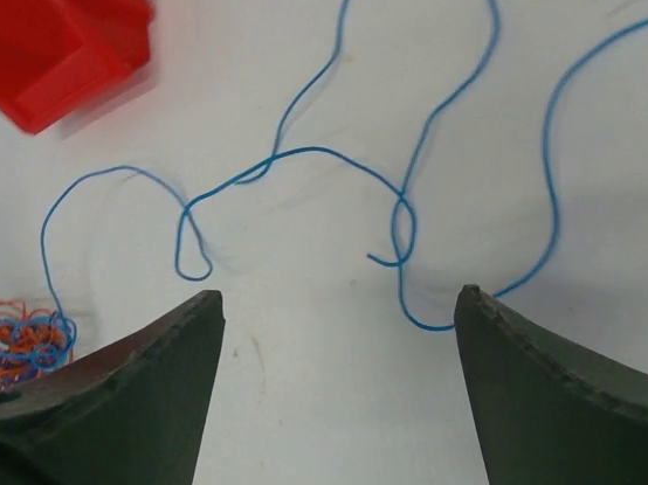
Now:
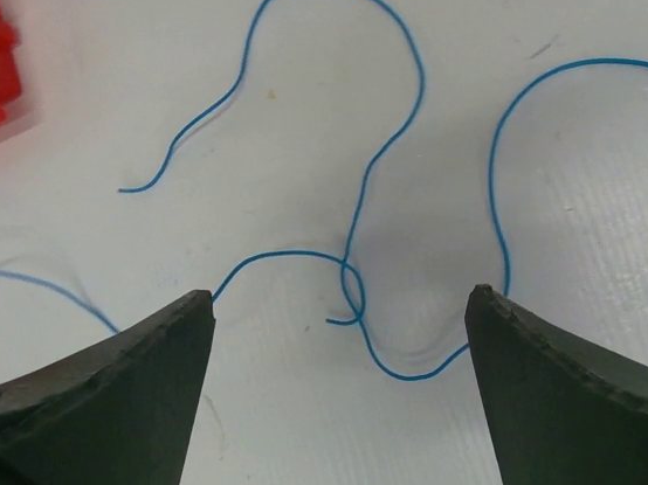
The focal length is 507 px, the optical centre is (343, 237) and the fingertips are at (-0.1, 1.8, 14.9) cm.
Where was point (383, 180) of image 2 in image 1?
[443, 131]
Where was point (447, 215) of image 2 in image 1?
[502, 168]
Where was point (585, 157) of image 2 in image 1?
out of view
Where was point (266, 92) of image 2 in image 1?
[346, 57]
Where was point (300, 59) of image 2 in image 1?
[383, 23]
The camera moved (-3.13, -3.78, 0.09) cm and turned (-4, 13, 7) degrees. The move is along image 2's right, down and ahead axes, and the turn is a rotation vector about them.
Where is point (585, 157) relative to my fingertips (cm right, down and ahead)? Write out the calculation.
Same point in image 1: out of view, so can't triangulate
Depth ≈ 20.2 cm
Right of the camera = (x − centre x) × depth ÷ focal length = (585 − 343) × 20.2 ÷ 507 = 9.6 cm
Down from the camera = (y − centre y) × depth ÷ focal length = (157 − 237) × 20.2 ÷ 507 = -3.2 cm
Offset = (right, down, depth) − fingertips = (9.6, -3.2, 20.2) − (-0.1, 1.8, 14.9) = (9.7, -5.0, 5.3) cm
Between the fingers? no
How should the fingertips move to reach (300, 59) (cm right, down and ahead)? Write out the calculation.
Same point in image 1: (383, 23)
Lens distortion: small
With the camera's turn undone = (383, 23) rotated by (4, -13, -7) degrees = (237, -20)
Disparity in y = -20 − 59 = -79 px
Pixels from centre = -20 − 237 = -257 px
Depth = (focal length × move down − pixels from centre × move ahead) ÷ disparity = (507 × (-3.78) − (-257) × 0.09) ÷ (-79) = (-1916.46 − (-23.13)) ÷ (-79) = -1893.33 ÷ (-79) = 24.0 cm
Right of the camera = (x − centre x) × depth ÷ focal length = (300 − 343) × 24.0 ÷ 507 = -2.0 cm
Down from the camera = (y − centre y) × depth ÷ focal length = (59 − 237) × 24.0 ÷ 507 = -8.4 cm
Offset = (right, down, depth) − fingertips = (-2.0, -8.4, 24.0) − (-0.1, 1.8, 14.9) = (-1.9, -10.2, 9.1) cm
Between the fingers? no
